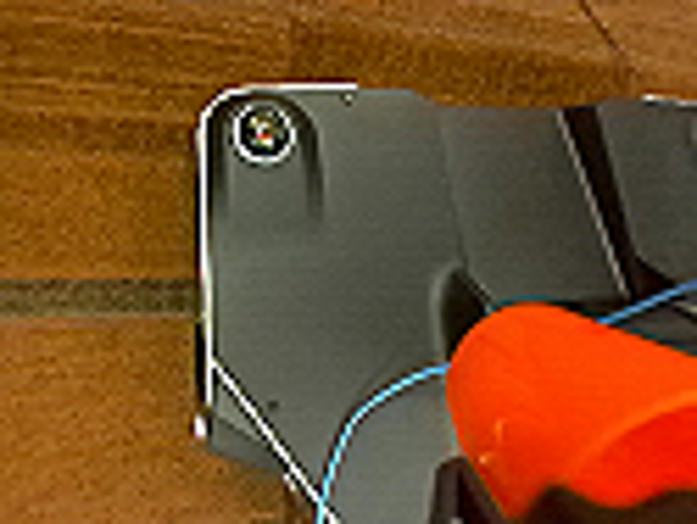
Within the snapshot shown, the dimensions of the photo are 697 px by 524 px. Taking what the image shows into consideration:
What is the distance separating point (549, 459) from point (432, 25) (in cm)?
86.5

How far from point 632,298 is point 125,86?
704mm

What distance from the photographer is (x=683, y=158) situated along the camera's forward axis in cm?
55.1

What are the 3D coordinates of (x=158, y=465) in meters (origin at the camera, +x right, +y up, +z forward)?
(-0.243, -0.263, 0.674)

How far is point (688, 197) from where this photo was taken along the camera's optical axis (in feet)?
1.765

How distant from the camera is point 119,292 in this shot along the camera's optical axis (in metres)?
0.701

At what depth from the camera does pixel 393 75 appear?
0.804 m

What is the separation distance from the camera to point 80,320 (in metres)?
0.678

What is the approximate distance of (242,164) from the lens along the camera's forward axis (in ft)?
1.495

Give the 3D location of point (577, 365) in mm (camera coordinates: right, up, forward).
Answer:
(59, -27, 127)

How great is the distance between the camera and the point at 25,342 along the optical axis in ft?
2.175

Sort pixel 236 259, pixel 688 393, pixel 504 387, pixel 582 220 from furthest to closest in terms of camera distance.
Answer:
1. pixel 582 220
2. pixel 236 259
3. pixel 504 387
4. pixel 688 393

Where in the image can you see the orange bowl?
[649,420]

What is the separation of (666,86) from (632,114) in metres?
0.480

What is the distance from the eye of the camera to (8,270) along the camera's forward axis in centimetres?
68.2

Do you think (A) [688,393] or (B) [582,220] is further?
(B) [582,220]

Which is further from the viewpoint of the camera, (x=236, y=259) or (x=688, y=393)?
(x=236, y=259)

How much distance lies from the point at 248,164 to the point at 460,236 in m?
0.203
